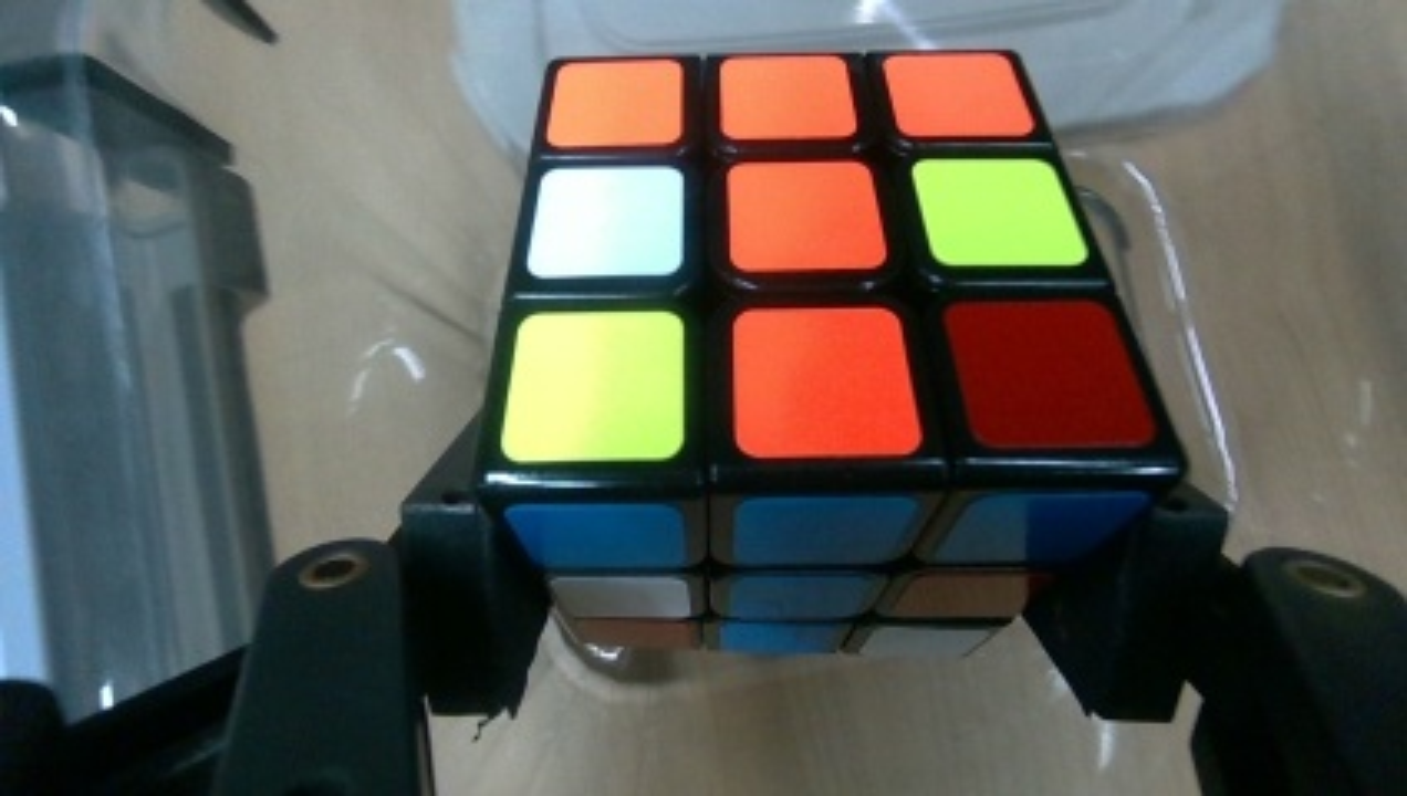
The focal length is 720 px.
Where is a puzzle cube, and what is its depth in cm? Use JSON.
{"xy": [821, 333], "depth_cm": 7.2}
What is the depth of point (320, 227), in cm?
20.1
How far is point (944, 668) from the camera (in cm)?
19.8
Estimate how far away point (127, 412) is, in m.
0.19
